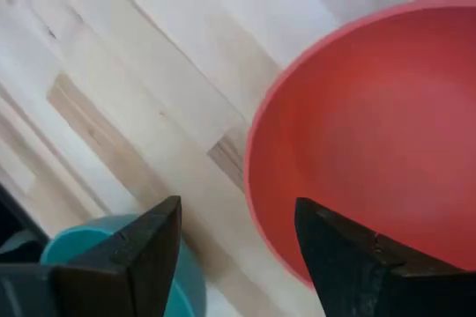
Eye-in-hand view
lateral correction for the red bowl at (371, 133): right
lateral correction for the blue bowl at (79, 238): left
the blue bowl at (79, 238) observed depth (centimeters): 21.9
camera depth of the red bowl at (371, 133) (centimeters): 16.8
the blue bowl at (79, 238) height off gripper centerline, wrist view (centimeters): 7.8 down
